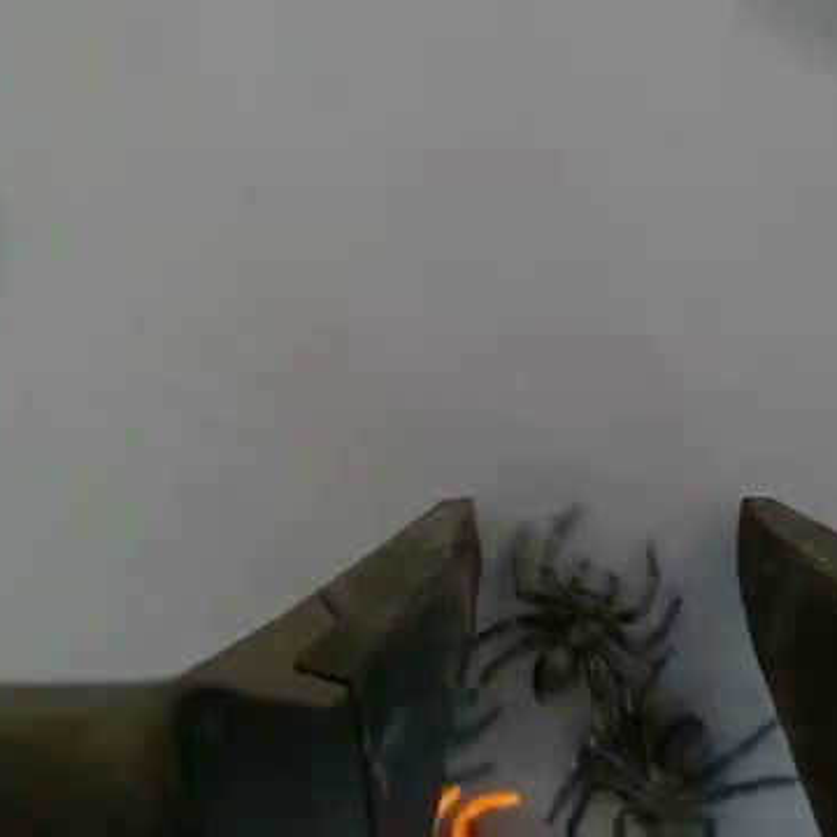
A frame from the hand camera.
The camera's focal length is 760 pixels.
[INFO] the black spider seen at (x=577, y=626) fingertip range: 1.3 cm
